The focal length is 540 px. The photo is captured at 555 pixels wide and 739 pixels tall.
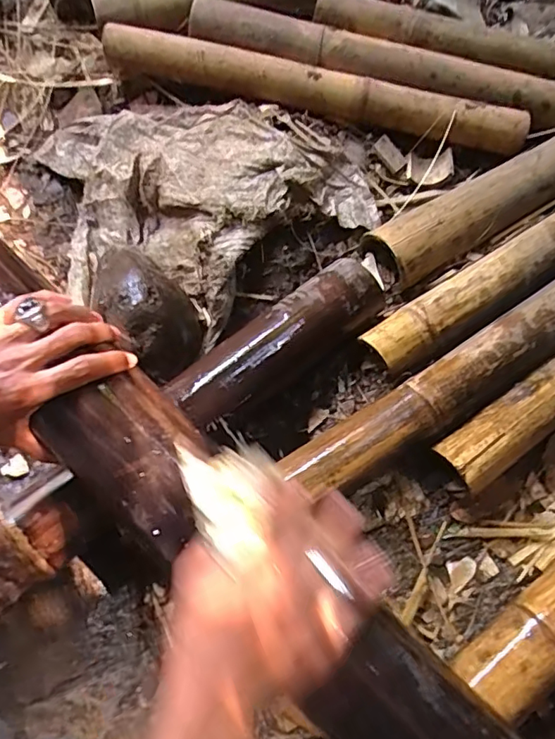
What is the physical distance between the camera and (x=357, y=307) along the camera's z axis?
59.3 centimetres

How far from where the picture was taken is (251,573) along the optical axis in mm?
348

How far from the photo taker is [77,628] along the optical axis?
0.515m

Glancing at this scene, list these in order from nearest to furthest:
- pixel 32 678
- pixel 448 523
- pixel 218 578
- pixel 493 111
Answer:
pixel 218 578 → pixel 32 678 → pixel 448 523 → pixel 493 111

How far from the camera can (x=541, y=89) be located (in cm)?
73.1

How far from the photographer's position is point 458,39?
29.73 inches

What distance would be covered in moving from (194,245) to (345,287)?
19.4 centimetres

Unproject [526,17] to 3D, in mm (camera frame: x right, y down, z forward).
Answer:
(385, -545, 838)

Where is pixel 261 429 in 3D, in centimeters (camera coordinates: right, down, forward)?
(-1.8, 6.7, 60.2)

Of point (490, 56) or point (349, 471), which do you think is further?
point (490, 56)

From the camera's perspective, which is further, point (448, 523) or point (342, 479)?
point (448, 523)

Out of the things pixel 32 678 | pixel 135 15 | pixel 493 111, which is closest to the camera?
pixel 32 678

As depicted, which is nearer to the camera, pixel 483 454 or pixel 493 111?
pixel 483 454

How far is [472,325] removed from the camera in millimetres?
616

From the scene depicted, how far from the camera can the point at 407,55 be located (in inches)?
28.77

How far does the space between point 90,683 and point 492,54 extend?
91.2cm

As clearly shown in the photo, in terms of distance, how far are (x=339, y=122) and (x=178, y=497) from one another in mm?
567

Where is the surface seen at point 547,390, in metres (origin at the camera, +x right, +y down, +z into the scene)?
(0.292, 0.023, 0.586)

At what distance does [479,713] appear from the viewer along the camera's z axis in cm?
38.7

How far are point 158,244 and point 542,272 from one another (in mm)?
469

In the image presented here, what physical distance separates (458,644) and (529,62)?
2.486ft

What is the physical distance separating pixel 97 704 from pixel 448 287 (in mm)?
552

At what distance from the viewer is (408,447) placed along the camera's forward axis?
1.863 ft
